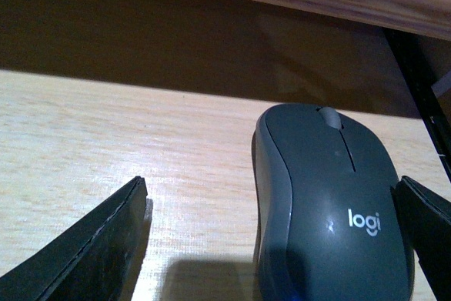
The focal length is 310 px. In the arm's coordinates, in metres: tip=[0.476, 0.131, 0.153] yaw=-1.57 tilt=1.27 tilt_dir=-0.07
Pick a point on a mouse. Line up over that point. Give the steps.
Mouse: pixel (332, 201)
Spot straight below the gripper: (257, 205)
Error right in the image ≈ 0.020 m
Error up in the image ≈ -0.004 m
Image right, in the arm's axes = (cos(yaw), sin(yaw)) = (cos(-1.57), sin(-1.57)) = (0.001, -1.000)
Image up, in the arm's axes = (-sin(yaw), cos(yaw)) = (1.000, 0.001)
Move = error right · image right + error up · image up = 0.020 · (0.001, -1.000) + (-0.004) · (1.000, 0.001) = (-0.004, -0.020) m
Target = tip + move = (0.476, 0.131) + (-0.004, -0.020) = (0.472, 0.111) m
Distance to move = √((-0.004)² + (-0.020)²) = 0.02040 m
Lined up before the move (within 0.02 m)? 0.02040 ≥ 0.02, so no
